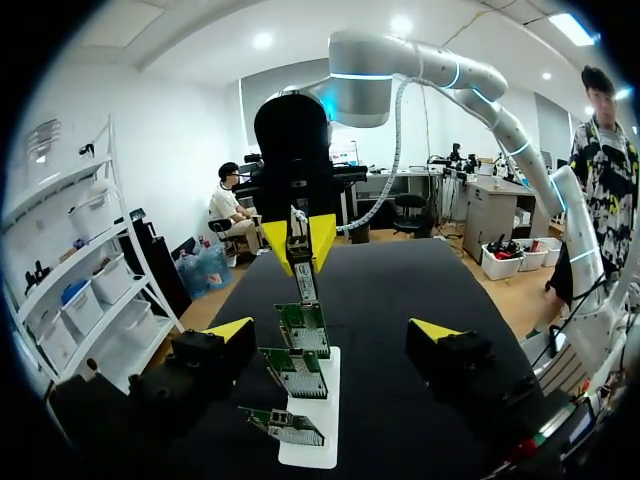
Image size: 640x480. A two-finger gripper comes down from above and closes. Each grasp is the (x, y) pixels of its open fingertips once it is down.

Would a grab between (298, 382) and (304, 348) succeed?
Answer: Yes

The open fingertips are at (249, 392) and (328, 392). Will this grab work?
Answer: No

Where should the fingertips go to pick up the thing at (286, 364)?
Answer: [[258, 365], [327, 361]]

